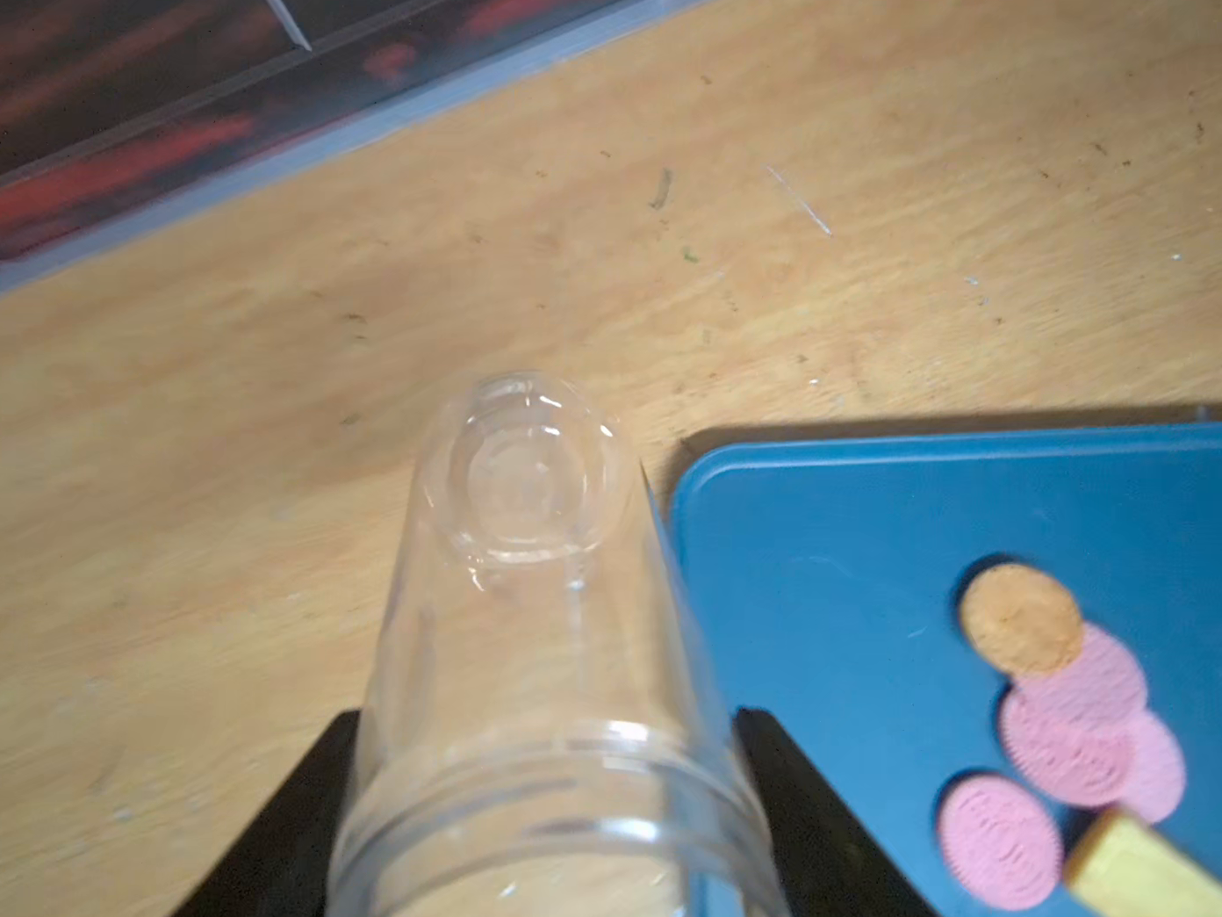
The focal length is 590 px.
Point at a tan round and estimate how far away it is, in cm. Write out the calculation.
Position in the image: (1022, 618)
Edge pixels: (984, 658), (1060, 583)
Size in pixels = √((1060 - 984)² + (658 - 583)²) = 107 px
Physical size ≈ 4.4 cm
Depth = focal length · physical size / size in pixels = 590 · 4.4 / 107 = 24.3 cm
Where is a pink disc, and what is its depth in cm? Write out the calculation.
Position in the image: (998, 834)
Edge pixels: (957, 879), (1041, 804)
Size in pixels = √((1041 - 957)² + (879 - 804)²) = 113 px
Physical size ≈ 4.3 cm
Depth = focal length · physical size / size in pixels = 590 · 4.3 / 113 = 22.5 cm
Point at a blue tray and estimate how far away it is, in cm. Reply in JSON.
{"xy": [1197, 527], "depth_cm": 24.9}
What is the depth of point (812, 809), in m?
0.069
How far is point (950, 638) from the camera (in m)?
0.252
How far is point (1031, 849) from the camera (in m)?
0.227
